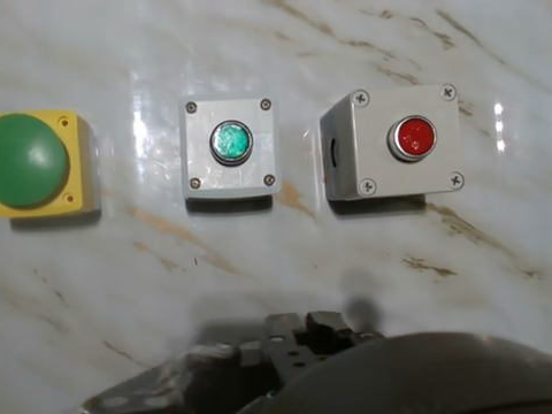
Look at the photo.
How much jaw opening does the red button at column 415, row 133 require, in inches? Just the number.
0.9
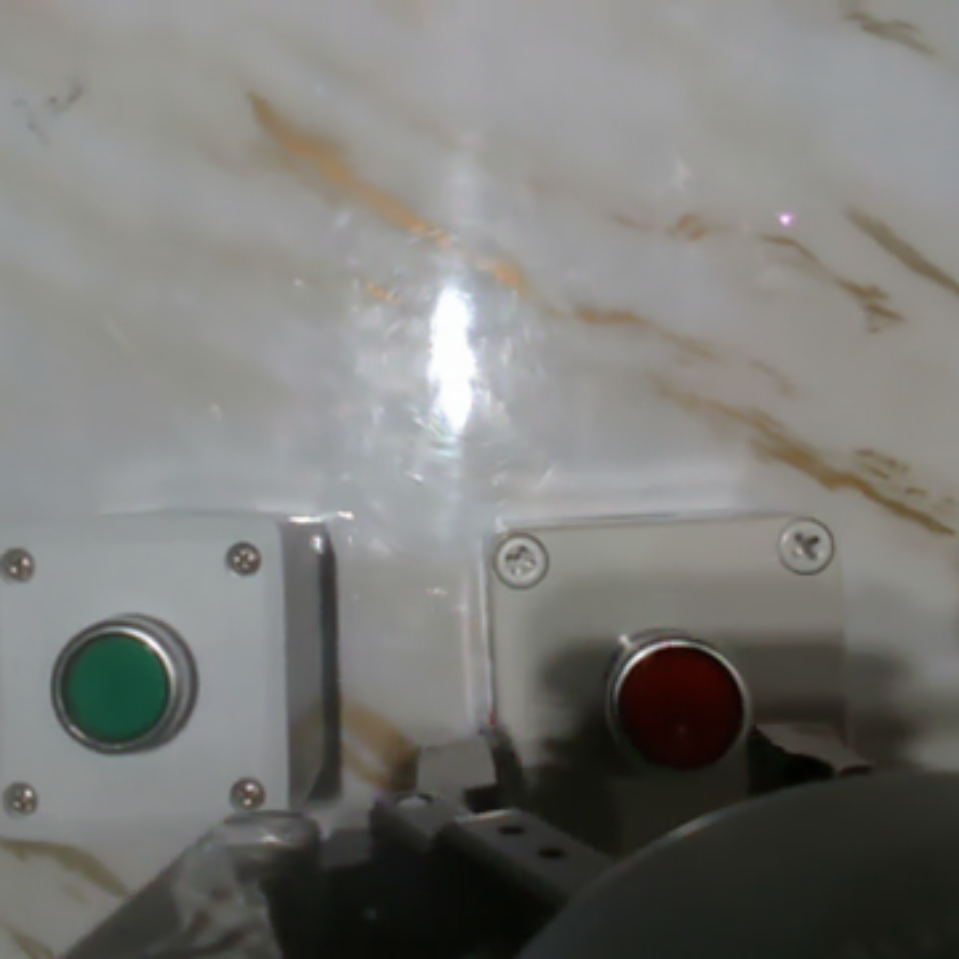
How much jaw opening does the green button at column 113, row 669 require, in inches? Just the number.
1.0
